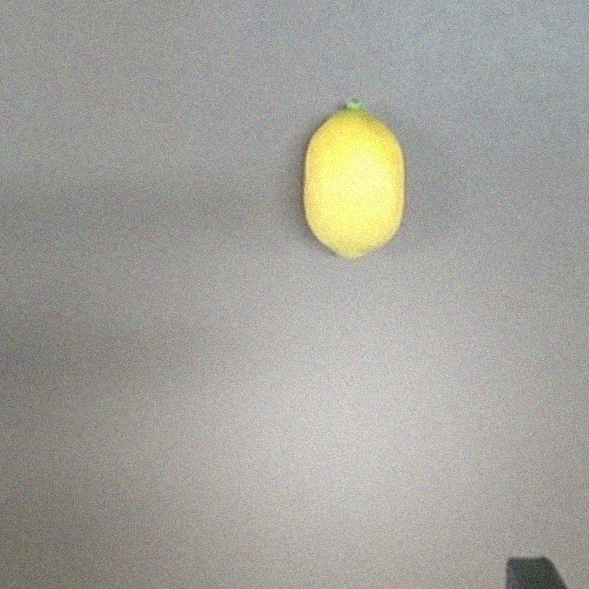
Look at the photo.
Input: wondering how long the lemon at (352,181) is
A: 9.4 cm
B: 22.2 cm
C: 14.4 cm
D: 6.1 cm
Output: A
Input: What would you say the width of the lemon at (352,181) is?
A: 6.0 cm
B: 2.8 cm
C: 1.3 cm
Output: A
